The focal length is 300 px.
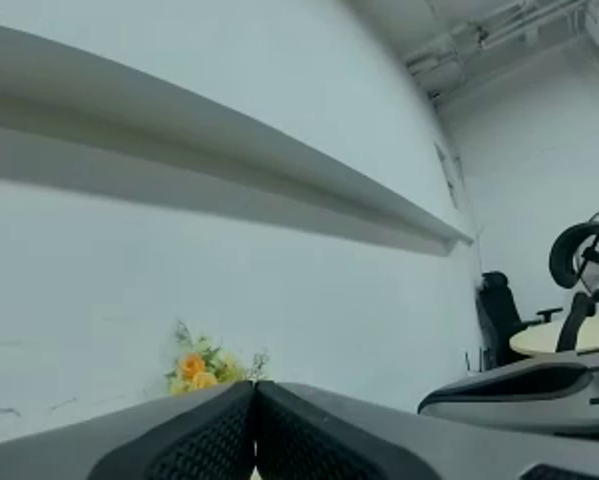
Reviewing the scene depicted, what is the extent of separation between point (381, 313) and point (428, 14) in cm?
247.2

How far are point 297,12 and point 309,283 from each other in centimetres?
92.7

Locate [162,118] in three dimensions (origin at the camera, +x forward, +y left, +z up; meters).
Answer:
(0.504, 0.254, 0.233)

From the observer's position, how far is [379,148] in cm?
112.9

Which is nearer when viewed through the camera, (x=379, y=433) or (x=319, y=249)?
(x=379, y=433)

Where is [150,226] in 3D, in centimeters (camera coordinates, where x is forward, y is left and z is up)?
(50.9, 27.5, 2.6)

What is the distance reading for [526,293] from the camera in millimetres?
2532

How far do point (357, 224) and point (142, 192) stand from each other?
2.754ft

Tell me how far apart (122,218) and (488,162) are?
3454 mm

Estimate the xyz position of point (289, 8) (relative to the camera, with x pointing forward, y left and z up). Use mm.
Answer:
(876, 10, 787)

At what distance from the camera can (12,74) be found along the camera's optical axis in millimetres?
292

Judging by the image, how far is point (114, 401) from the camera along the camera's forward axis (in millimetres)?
388

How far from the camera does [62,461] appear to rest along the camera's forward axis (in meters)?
0.045

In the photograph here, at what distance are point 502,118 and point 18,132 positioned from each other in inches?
149.98

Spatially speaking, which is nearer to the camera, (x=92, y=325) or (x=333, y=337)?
(x=92, y=325)

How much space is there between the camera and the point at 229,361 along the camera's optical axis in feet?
1.397

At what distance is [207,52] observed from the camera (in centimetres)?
50.2

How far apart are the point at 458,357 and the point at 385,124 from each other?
167.2 cm

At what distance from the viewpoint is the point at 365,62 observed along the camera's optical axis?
1393 millimetres

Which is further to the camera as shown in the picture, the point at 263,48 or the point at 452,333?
the point at 452,333

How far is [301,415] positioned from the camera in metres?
0.083

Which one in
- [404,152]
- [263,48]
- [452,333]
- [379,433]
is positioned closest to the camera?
[379,433]

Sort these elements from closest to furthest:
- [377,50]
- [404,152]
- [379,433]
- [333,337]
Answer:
1. [379,433]
2. [333,337]
3. [404,152]
4. [377,50]
